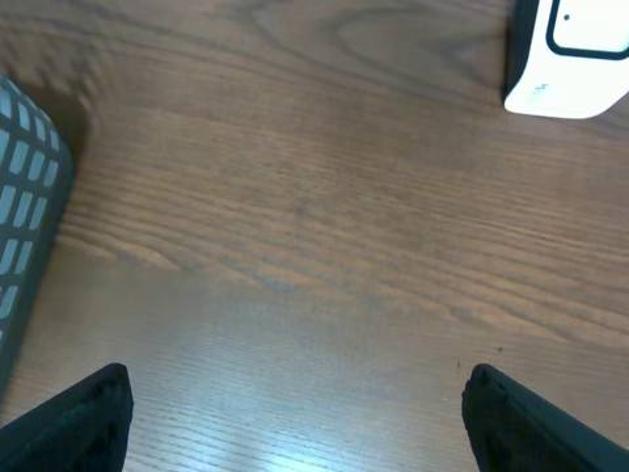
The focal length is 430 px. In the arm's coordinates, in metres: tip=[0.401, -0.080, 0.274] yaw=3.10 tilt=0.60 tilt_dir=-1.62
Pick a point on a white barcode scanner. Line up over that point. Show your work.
White barcode scanner: at (579, 38)
Where the gripper would land: (293, 318)
Gap right in the image ≈ 0.221 m
Gap up in the image ≈ 0.221 m
Image right, in the arm's axes = (cos(yaw), sin(yaw)) = (cos(3.10), sin(3.10)) = (-0.999, 0.042)
Image up, in the arm's axes = (-sin(yaw), cos(yaw)) = (-0.042, -0.999)
Move = gap right × image right + gap up × image up = 0.221 × (-0.999, 0.042) + 0.221 × (-0.042, -0.999) = (-0.230, -0.211) m
New position = tip + move = (0.401, -0.080) + (-0.230, -0.211) = (0.171, -0.291) m
Distance to move = √((-0.230)² + (-0.211)²) = 0.312 m
Lined up before moving (within 0.02 m)? 0.312 ≥ 0.02, so no
